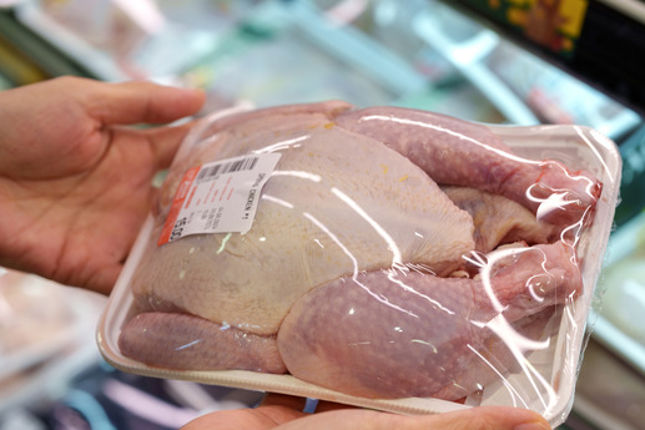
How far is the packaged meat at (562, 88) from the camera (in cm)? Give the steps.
Endpoints: (487, 60), (625, 135)
Actual span ≈ 10.6 cm
Apparent span = √((625 - 487)² + (135 - 60)²) = 157 px
Focal length ≈ 1250 px
Depth = focal length · actual span / apparent span = 1250 · 10.6 / 157 = 84.4 cm
